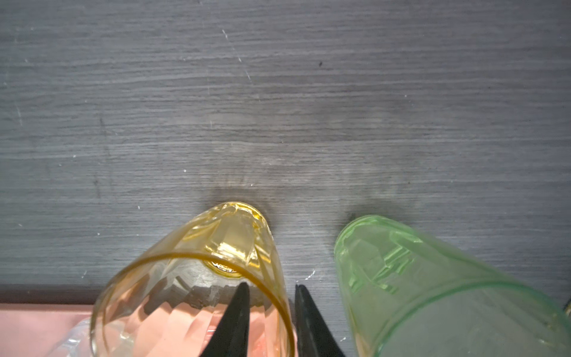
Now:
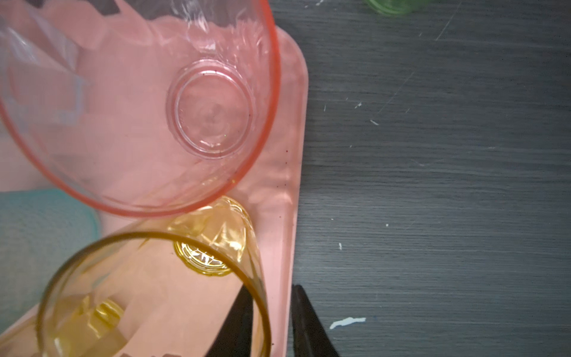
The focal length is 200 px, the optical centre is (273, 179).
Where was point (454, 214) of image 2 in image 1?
out of view
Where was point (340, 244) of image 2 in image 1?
out of view
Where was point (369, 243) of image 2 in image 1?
out of view
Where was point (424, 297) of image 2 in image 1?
out of view
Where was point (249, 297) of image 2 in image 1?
on the gripper
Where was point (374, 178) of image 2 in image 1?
out of view
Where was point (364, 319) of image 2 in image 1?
out of view
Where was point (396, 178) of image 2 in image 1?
out of view
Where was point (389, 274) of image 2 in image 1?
out of view
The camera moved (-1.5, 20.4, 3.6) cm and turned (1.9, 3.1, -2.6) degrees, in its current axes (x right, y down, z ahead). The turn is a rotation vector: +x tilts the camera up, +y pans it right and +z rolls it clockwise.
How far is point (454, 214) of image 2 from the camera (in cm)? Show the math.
Same point in image 1: out of view, so can't triangulate
Estimated depth ≈ 16.9 cm
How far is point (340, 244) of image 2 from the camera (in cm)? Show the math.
Same point in image 1: out of view, so can't triangulate
Estimated depth ≈ 17.0 cm
